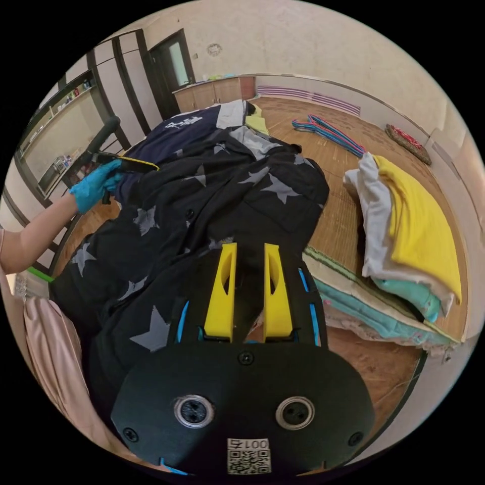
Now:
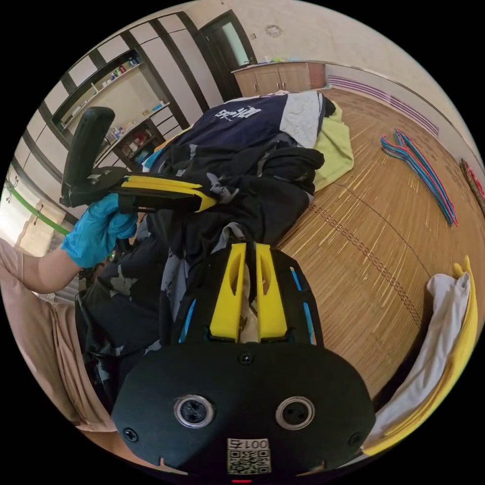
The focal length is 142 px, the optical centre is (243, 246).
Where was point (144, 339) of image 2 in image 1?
[125, 281]
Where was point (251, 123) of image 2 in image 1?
[195, 126]
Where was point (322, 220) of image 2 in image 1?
hidden
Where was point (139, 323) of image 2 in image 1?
[120, 265]
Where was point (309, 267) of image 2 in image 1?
hidden
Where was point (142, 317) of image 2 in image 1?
[123, 258]
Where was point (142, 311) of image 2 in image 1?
[123, 253]
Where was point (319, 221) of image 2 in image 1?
hidden
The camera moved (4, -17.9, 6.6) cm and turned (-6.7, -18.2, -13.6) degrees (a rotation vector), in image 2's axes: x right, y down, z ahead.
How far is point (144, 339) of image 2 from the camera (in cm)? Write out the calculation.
In image 1: (125, 281)
Lens distortion: too large to triangulate
Depth by eye ≈ 18.9 cm
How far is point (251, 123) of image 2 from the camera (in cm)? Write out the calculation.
In image 1: (195, 126)
Lens distortion: too large to triangulate
Depth by eye ≈ 30.0 cm
